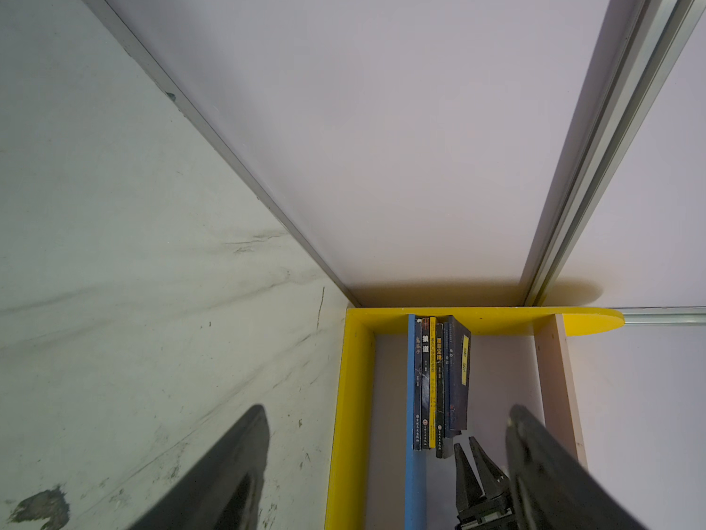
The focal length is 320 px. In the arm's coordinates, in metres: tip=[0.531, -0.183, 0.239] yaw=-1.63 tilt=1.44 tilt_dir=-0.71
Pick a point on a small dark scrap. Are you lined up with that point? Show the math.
Small dark scrap: pixel (46, 505)
Where the gripper would land, going straight down: left of the picture
Offset right in the picture ≈ 0.076 m
Offset up in the picture ≈ -0.042 m
Picture right, in the arm's axes = (cos(yaw), sin(yaw)) = (cos(-1.63), sin(-1.63)) = (-0.059, -0.998)
Picture up, in the arm's axes = (-sin(yaw), cos(yaw)) = (0.998, -0.059)
Move = offset right × picture right + offset up × picture up = 0.076 × (-0.059, -0.998) + (-0.042) × (0.998, -0.059) = (-0.046, -0.073) m
New position = tip + move = (0.531, -0.183) + (-0.046, -0.073) = (0.485, -0.256) m
Length of the move = √((-0.046)² + (-0.073)²) = 0.086 m
Lined up (within 0.02 m)? 0.086 ≥ 0.02, so no
